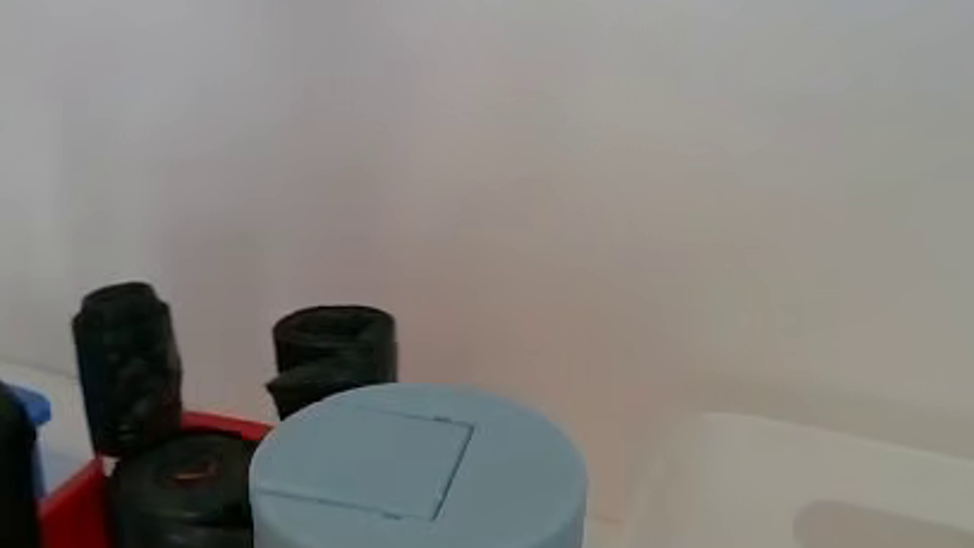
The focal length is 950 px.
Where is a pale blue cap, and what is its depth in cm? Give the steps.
Position in the image: (419, 510)
Edge pixels: (257, 537), (580, 537)
Size in the image = 580 − 257 = 323 px
Actual size ≈ 4.3 cm
Depth = focal length × actual size ÷ size in the image = 950 × 4.3 ÷ 323 = 12.6 cm
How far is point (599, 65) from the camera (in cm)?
42.5
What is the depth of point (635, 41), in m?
0.415
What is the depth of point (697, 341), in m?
0.460
